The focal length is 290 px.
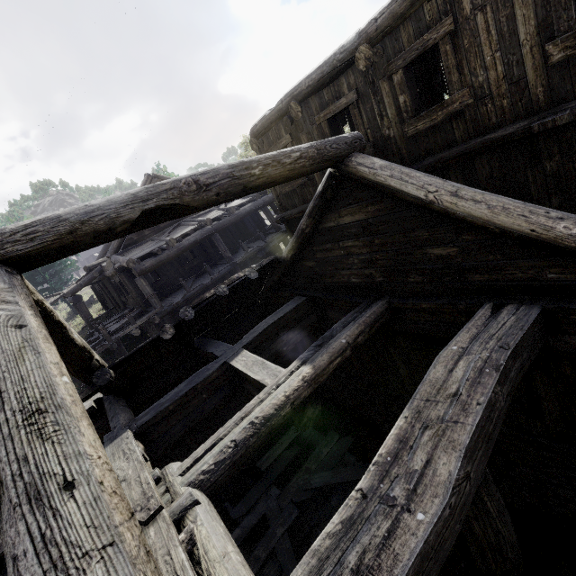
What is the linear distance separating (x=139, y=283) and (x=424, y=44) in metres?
13.1

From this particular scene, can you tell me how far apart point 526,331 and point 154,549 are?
4284 millimetres

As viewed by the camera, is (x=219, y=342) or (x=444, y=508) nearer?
(x=444, y=508)

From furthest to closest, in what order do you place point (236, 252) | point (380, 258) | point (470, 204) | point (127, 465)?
point (236, 252) → point (380, 258) → point (127, 465) → point (470, 204)

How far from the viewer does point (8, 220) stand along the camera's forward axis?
33625 millimetres

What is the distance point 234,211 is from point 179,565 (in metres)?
16.1

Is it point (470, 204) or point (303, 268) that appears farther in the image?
point (303, 268)

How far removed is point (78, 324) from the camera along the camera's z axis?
25578 millimetres

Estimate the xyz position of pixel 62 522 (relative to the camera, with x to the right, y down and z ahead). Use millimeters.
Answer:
(-961, 999, 1228)

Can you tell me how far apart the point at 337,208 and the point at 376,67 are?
3.32 metres

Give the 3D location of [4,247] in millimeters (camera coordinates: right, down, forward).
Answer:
(-2526, -365, 2570)

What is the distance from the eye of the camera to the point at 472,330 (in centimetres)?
347

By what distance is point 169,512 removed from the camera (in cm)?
293

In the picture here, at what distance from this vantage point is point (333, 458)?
8352 mm

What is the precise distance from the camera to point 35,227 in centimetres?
270

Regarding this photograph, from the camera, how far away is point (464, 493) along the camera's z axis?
2.28 meters

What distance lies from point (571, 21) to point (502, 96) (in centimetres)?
104

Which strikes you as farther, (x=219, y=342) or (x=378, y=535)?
(x=219, y=342)

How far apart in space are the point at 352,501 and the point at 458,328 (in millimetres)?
3117

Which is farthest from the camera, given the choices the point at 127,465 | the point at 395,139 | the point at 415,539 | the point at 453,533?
the point at 395,139

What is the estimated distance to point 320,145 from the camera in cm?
433

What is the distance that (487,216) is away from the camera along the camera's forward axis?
11.2ft

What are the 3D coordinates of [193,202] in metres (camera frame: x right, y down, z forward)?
(-1.12, -1.02, 3.42)
